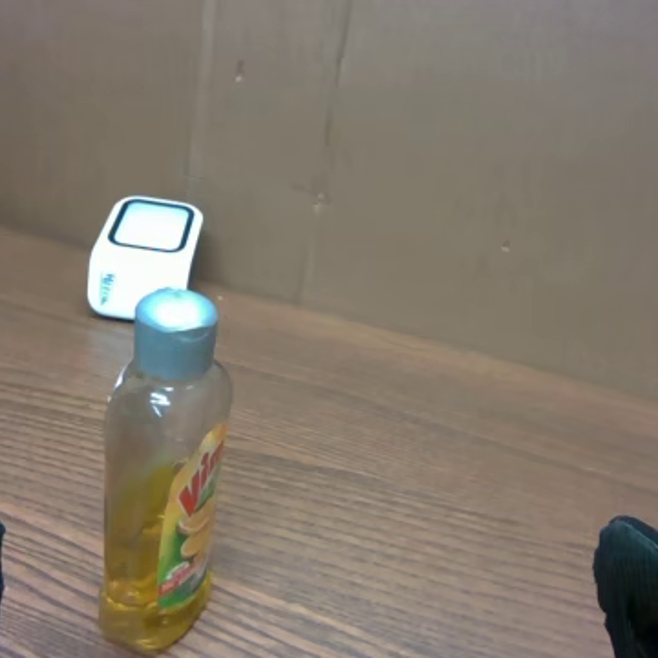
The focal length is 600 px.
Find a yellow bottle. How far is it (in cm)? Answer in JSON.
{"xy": [174, 386], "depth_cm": 22.3}
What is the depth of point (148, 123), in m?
0.635
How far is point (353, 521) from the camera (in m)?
0.367
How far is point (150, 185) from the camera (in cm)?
66.1
